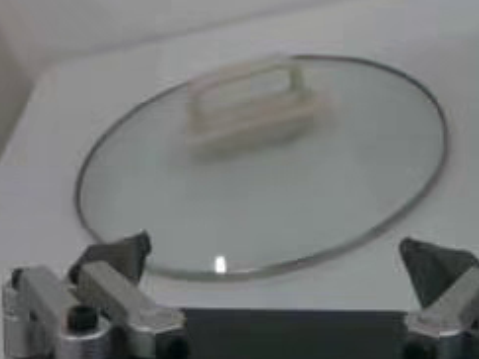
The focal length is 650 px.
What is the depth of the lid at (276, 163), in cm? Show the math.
Real size ≈ 27.0 cm
Opposite edges: (78, 204), (445, 130)
Size in the image = sqrt((445 - 78)^2 + (204 - 130)^2) = 374 px
Distance = focal length * real size / size in the image = 650 * 27.0 / 374 = 46.9 cm
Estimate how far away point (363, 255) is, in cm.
37.3
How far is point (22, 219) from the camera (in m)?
0.472
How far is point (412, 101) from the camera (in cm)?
50.4
